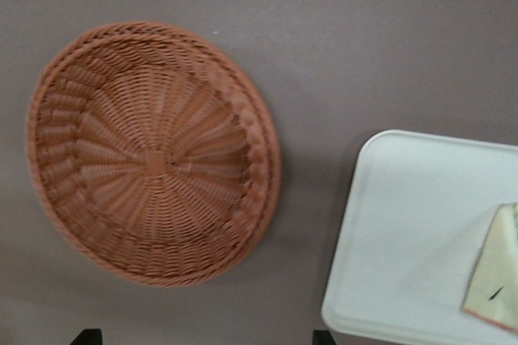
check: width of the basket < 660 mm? yes
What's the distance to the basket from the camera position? 423 mm
